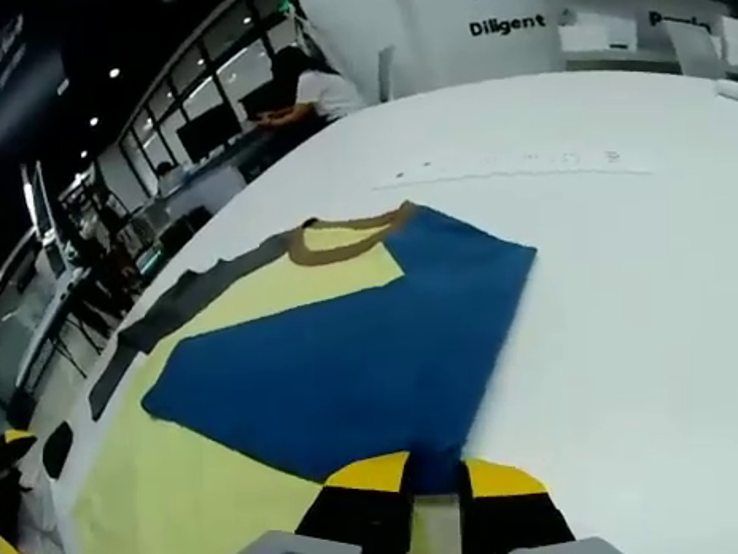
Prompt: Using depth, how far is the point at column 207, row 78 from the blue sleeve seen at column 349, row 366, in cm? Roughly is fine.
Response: 470 cm

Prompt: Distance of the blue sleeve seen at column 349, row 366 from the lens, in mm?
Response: 176 mm

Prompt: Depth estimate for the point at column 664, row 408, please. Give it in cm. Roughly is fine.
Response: 9 cm

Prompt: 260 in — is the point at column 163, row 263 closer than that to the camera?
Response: yes

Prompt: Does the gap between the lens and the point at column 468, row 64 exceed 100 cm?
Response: yes

